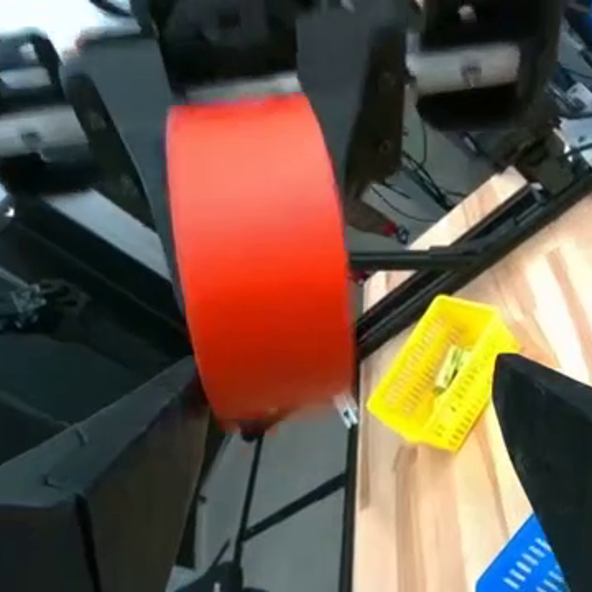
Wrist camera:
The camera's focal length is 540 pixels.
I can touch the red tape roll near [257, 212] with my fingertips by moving 0.019 m to the left, 0.039 m up and 0.017 m back.
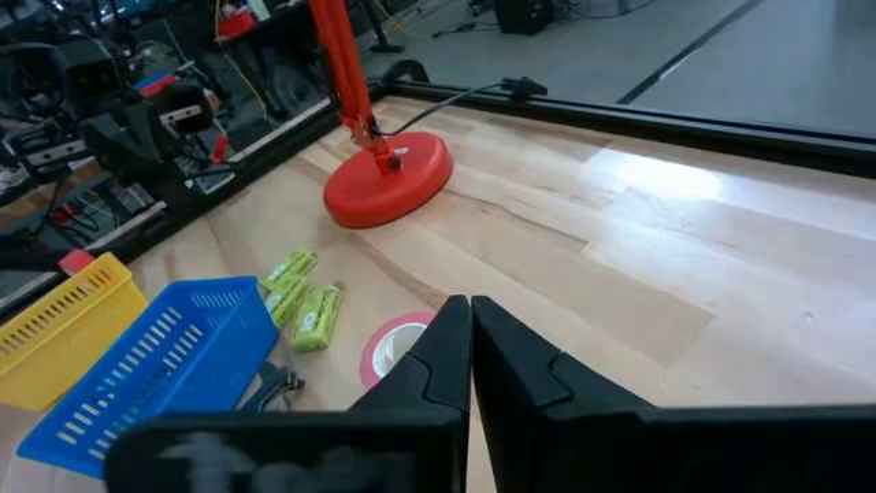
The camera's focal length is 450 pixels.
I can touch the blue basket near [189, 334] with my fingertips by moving 0.224 m to the left, 0.149 m down and 0.235 m forward.
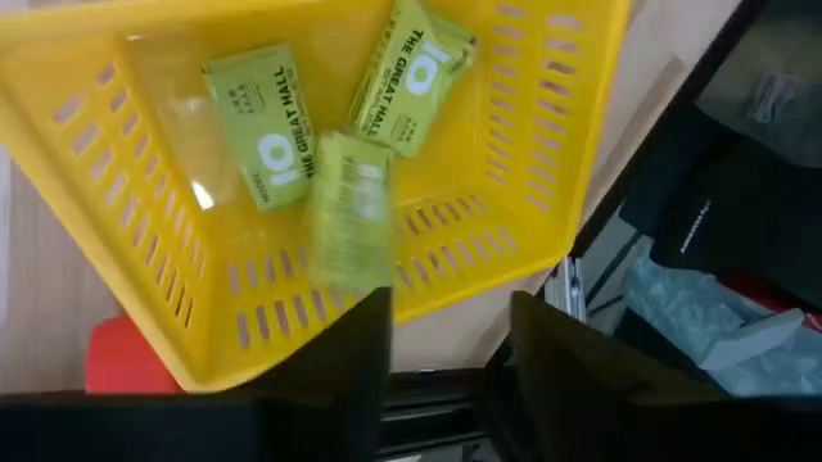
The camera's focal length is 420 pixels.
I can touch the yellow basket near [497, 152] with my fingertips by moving 0.039 m to the right, 0.018 m up and 0.155 m forward.
